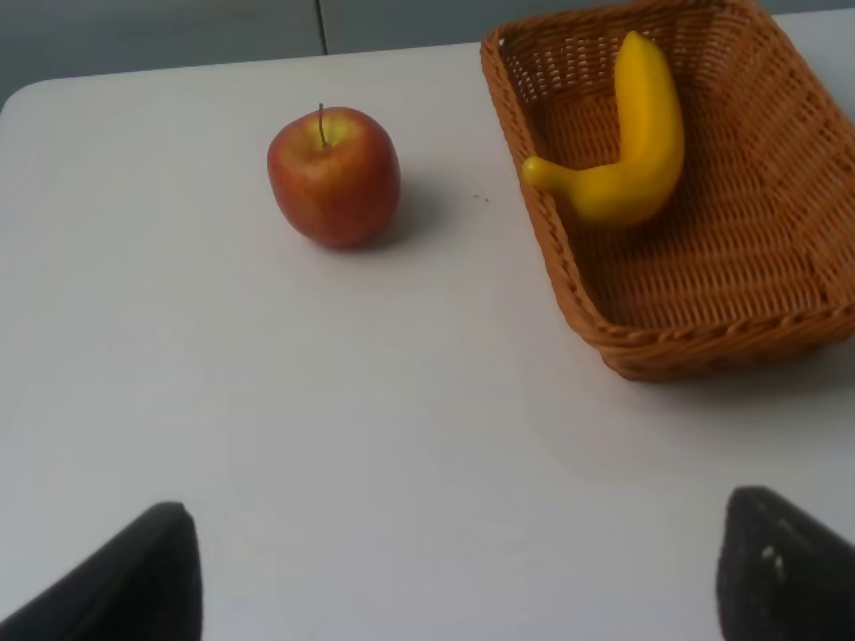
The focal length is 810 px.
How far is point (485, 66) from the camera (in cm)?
53.1
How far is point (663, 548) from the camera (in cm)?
38.7
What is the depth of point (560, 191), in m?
0.439
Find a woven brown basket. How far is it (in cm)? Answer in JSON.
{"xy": [748, 335], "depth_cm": 37.8}
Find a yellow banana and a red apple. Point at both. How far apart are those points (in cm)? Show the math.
Yellow banana: at (628, 134), depth ≈ 49.9 cm
Red apple: at (335, 178), depth ≈ 46.2 cm
Offset in the image plane ≈ 17.8 cm
Depth offset = 49.9 - 46.2 = 3.7 cm
Distance = √(offset in the image plane² + depth offset²) = √(17.8² + 3.7²) = 18.2 cm
